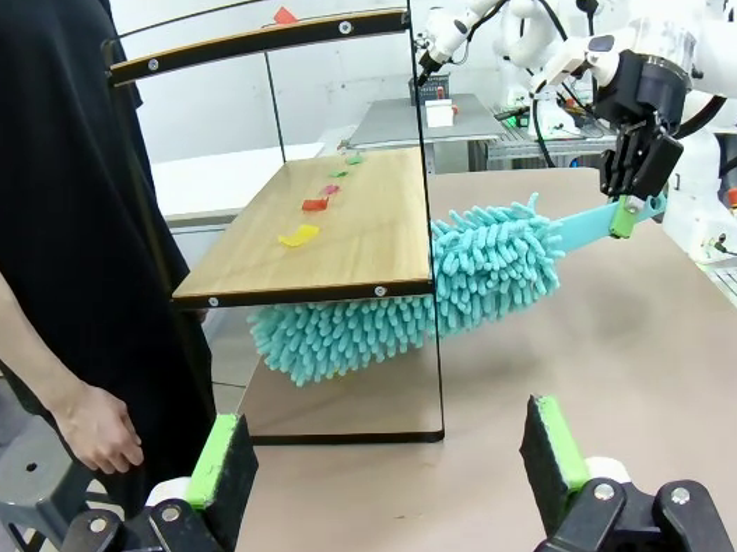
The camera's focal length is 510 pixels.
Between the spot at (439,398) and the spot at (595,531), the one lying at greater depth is the spot at (439,398).
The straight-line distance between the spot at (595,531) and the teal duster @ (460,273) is 14 inches.
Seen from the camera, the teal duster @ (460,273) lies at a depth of 17 inches.
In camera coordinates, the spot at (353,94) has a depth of 135 inches.
